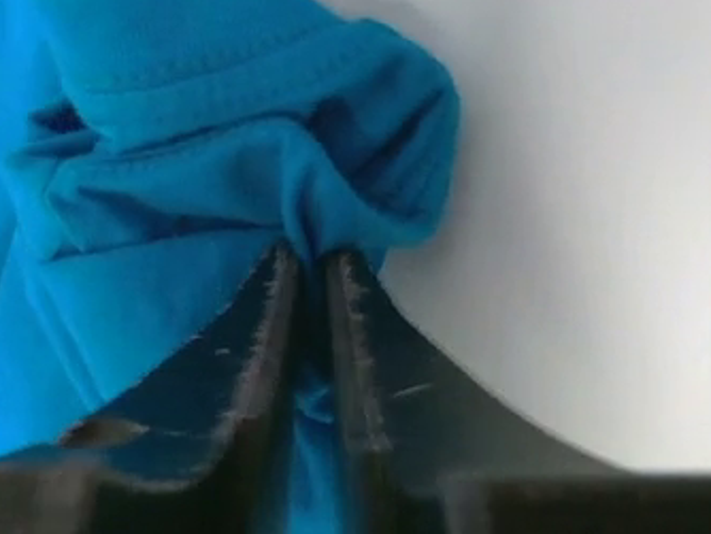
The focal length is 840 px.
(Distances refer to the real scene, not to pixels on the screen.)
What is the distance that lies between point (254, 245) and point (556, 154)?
0.214ft

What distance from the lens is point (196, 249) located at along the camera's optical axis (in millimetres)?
163

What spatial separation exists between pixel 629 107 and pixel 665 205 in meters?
0.021

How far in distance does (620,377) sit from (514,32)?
7.5 cm

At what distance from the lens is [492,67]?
178mm

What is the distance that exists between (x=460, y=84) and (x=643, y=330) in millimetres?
65

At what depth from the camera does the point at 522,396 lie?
6.93 inches

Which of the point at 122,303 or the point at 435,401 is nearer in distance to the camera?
the point at 435,401

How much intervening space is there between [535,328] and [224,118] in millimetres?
77

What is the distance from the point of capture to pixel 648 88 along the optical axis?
0.544 ft

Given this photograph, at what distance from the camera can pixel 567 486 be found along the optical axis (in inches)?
1.39

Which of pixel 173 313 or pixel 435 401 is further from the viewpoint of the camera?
pixel 173 313

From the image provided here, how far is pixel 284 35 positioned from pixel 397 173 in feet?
0.114

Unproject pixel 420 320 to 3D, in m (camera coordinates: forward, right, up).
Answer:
(0.186, 0.015, -0.011)

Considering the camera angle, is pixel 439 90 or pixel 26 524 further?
pixel 439 90

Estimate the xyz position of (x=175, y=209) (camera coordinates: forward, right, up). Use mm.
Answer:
(162, -35, 12)

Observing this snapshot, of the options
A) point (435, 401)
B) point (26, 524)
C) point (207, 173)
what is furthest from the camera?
point (207, 173)

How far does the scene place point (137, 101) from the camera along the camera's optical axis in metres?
0.160

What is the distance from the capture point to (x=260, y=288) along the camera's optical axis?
126 mm

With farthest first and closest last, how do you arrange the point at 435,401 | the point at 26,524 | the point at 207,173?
the point at 207,173
the point at 435,401
the point at 26,524

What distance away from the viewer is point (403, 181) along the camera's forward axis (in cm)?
16.4

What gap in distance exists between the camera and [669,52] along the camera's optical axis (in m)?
0.164

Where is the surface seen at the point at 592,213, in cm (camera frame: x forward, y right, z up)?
(17.0, 4.9, 1.1)
